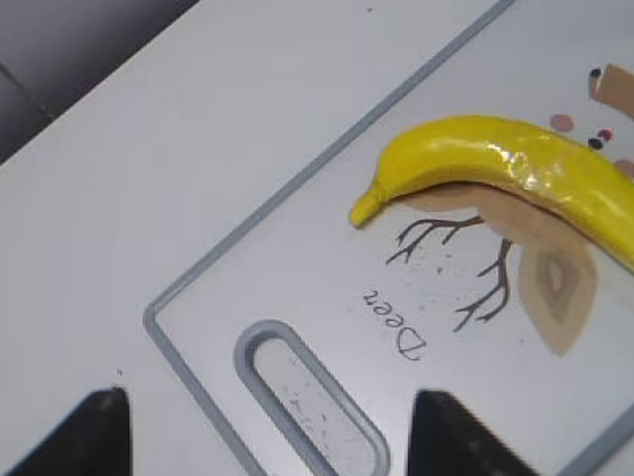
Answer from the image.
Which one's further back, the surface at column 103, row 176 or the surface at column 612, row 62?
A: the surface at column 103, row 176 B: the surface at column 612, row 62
A
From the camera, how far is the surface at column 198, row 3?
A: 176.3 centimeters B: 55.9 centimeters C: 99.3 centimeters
B
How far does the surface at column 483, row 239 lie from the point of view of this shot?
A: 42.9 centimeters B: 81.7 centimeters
A
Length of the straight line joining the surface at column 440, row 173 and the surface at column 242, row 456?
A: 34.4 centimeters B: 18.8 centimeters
B
